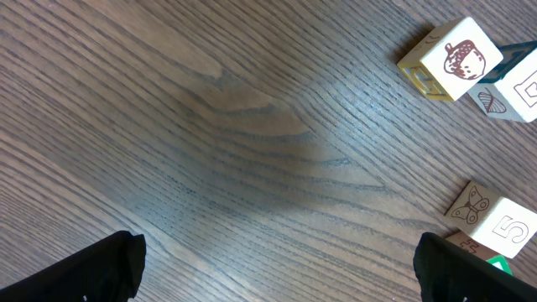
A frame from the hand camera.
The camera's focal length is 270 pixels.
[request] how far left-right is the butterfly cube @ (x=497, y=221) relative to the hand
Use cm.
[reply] 13.4 centimetres right
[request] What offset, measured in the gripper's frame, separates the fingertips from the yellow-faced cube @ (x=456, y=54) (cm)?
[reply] 9.5 centimetres right / 5.6 centimetres up / 7.5 centimetres forward
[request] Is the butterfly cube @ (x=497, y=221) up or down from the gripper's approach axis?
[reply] Down
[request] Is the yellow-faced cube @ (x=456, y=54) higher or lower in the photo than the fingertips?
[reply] Higher
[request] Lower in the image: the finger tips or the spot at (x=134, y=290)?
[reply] The spot at (x=134, y=290)
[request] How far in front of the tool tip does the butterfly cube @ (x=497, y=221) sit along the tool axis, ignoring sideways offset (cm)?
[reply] Around 5.4 centimetres
